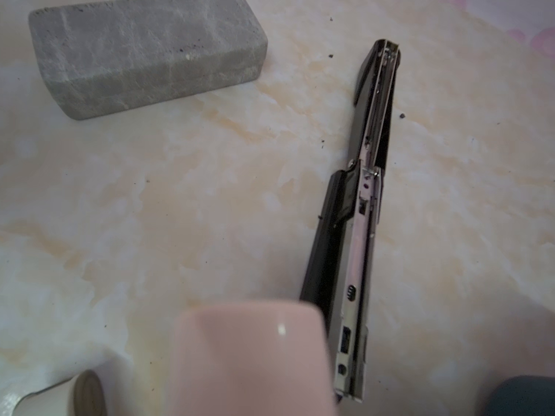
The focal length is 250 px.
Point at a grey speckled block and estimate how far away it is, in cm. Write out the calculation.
Location: (123, 54)
Opposite edges: (39, 68), (258, 23)
Apparent size = √((258 − 39)² + (68 − 23)²) = 224 px
Actual size ≈ 15.6 cm
Depth = focal length × actual size ÷ apparent size = 250 × 15.6 ÷ 224 = 17.4 cm
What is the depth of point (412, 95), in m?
0.25
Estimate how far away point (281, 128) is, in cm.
21.0
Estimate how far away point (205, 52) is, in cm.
17.9
